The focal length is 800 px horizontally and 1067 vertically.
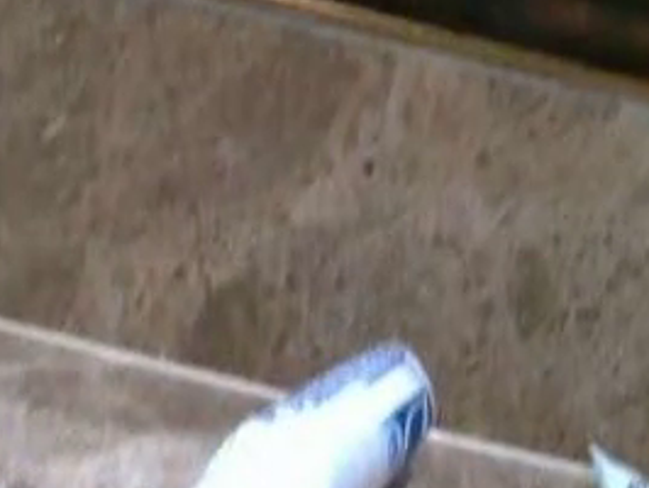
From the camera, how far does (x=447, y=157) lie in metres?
0.330

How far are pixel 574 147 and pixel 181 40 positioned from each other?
16.2cm

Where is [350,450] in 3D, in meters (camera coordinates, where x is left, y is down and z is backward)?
(-0.009, 0.052, -0.269)

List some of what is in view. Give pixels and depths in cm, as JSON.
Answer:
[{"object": "white toiletry tube", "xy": [296, 486], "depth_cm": 25.0}]

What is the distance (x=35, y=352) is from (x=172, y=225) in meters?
0.070

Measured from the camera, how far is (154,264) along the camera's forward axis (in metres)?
0.344

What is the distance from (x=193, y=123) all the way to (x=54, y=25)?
64 mm

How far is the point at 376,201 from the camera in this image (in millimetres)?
335

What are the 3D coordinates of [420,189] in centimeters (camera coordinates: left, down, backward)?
(-4.0, -1.7, -33.3)

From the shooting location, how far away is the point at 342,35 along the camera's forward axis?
1.058 feet

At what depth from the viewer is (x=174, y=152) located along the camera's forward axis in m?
0.334

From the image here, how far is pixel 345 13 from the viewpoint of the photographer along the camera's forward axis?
1.054 ft

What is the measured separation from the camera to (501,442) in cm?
35.3

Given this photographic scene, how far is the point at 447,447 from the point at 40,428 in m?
0.169

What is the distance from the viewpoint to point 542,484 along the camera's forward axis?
0.338 m
